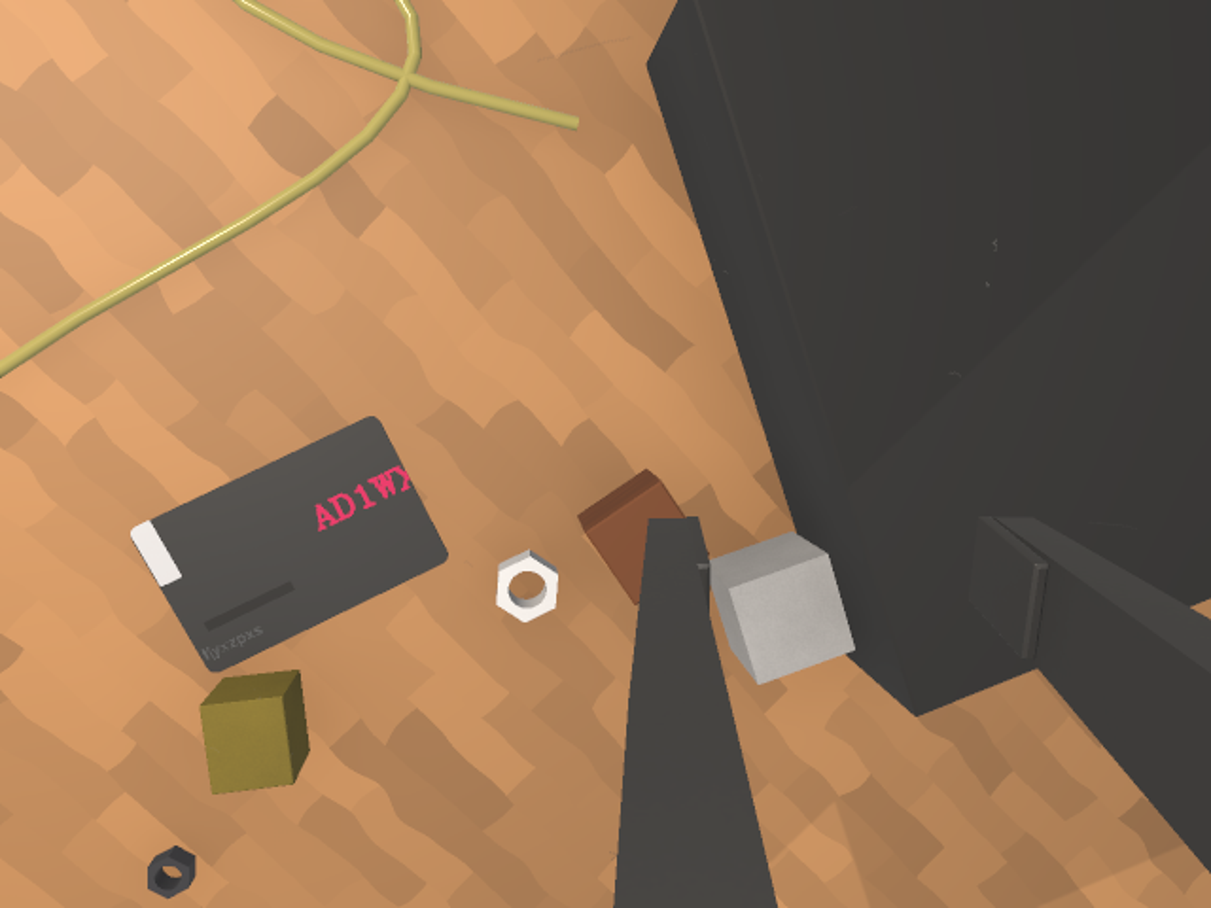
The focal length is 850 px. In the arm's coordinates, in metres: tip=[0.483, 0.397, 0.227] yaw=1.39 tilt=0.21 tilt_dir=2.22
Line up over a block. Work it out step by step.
Block: pixel (627, 526)
Going straight down, the gripper lands at: (657, 447)
Offset right in the image ~ -0.015 m
Offset up in the image ~ -0.021 m
Image right, in the arm's axes = (cos(yaw), sin(yaw)) = (cos(1.39), sin(1.39)) = (0.180, 0.984)
Image up, in the arm's axes = (-sin(yaw), cos(yaw)) = (-0.984, 0.180)
Move = offset right * image right + offset up * image up = -0.015 * (0.180, 0.984) + (-0.021) * (-0.984, 0.180) = (0.018, -0.019) m
Goal = tip + move = (0.483, 0.397) + (0.018, -0.019) = (0.501, 0.378) m
Distance to move = sqrt(0.018**2 + (-0.019)**2) = 0.026 m
Lined up to begin with (within 0.02 m)? 0.026 >= 0.02, so no
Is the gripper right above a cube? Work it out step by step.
Cube: pixel (780, 606)
Going straight down, the gripper lands at: (657, 447)
Offset right in the image ~ 0.032 m
Offset up in the image ~ -0.047 m
Image right, in the arm's axes = (cos(yaw), sin(yaw)) = (cos(1.39), sin(1.39)) = (0.180, 0.984)
Image up, in the arm's axes = (-sin(yaw), cos(yaw)) = (-0.984, 0.180)
Move = offset right * image right + offset up * image up = 0.032 * (0.180, 0.984) + (-0.047) * (-0.984, 0.180) = (0.052, 0.023) m
Goal = tip + move = (0.483, 0.397) + (0.052, 0.023) = (0.535, 0.420) m
Distance to move = sqrt(0.052**2 + 0.023**2) = 0.057 m
Lined up (within 0.02 m)? 0.057 >= 0.02, so no
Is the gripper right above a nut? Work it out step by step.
Nut: pixel (534, 604)
Going straight down, the gripper lands at: (657, 447)
Offset right in the image ~ -0.043 m
Offset up in the image ~ -0.050 m
Image right, in the arm's axes = (cos(yaw), sin(yaw)) = (cos(1.39), sin(1.39)) = (0.180, 0.984)
Image up, in the arm's axes = (-sin(yaw), cos(yaw)) = (-0.984, 0.180)
Move = offset right * image right + offset up * image up = -0.043 * (0.180, 0.984) + (-0.050) * (-0.984, 0.180) = (0.041, -0.051) m
Goal = tip + move = (0.483, 0.397) + (0.041, -0.051) = (0.524, 0.346) m
Distance to move = sqrt(0.041**2 + (-0.051)**2) = 0.065 m
Lined up (within 0.02 m)? 0.065 >= 0.02, so no
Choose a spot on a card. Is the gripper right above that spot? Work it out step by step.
Card: pixel (290, 543)
Going straight down, the gripper lands at: (657, 447)
Offset right in the image ~ -0.121 m
Offset up in the image ~ -0.029 m
Image right, in the arm's axes = (cos(yaw), sin(yaw)) = (cos(1.39), sin(1.39)) = (0.180, 0.984)
Image up, in the arm's axes = (-sin(yaw), cos(yaw)) = (-0.984, 0.180)
Move = offset right * image right + offset up * image up = -0.121 * (0.180, 0.984) + (-0.029) * (-0.984, 0.180) = (0.007, -0.124) m
Goal = tip + move = (0.483, 0.397) + (0.007, -0.124) = (0.490, 0.273) m
Distance to move = sqrt(0.007**2 + (-0.124)**2) = 0.124 m
Lined up (within 0.02 m)? 0.124 >= 0.02, so no
